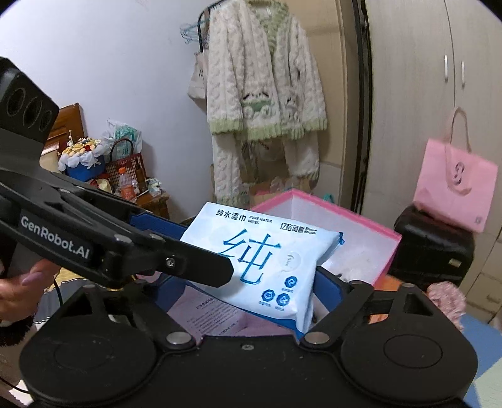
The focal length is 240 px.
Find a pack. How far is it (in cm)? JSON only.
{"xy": [274, 255], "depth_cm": 13.8}
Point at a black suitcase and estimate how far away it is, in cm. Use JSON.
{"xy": [435, 251], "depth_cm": 61.8}
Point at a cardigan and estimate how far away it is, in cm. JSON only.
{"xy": [264, 81], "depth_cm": 79.9}
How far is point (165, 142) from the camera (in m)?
1.33
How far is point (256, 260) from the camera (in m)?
0.14
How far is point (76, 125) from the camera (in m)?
0.91
